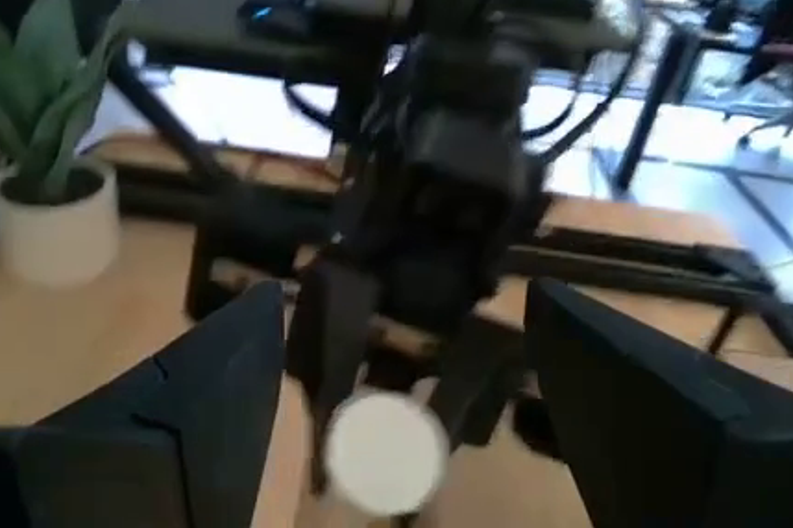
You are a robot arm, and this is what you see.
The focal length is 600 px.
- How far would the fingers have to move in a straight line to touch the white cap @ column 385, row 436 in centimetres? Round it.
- 5 cm.
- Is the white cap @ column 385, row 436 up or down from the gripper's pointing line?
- Down.
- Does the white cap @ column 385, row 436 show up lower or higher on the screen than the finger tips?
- Lower.
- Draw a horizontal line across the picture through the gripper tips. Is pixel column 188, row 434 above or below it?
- Below.
